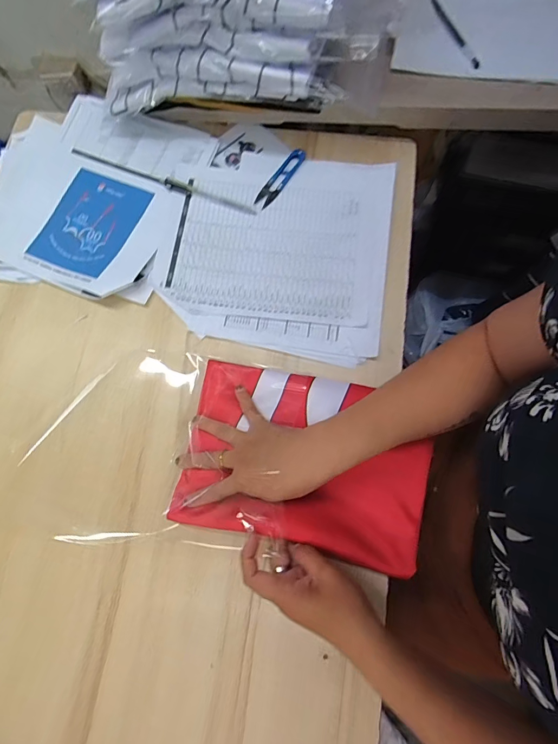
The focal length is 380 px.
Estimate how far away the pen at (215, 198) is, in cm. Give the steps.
Opposite edges: (164, 180), (256, 210)
Actual span across the line of sight ~ 13.2 cm
Span in the image = sqrt((256 - 164)**2 + (210 - 180)**2) = 97 px
Depth = focal length * actual span / span in the image = 380 * 13.2 / 97 = 51.7 cm
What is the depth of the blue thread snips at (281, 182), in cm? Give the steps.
Opposite edges: (300, 149), (255, 205)
Actual span across the line of sight ~ 10.0 cm
Span in the image = sqrt((300 - 255)**2 + (205 - 149)**2) = 72 px
Depth = focal length * actual span / span in the image = 380 * 10.0 / 72 = 52.8 cm
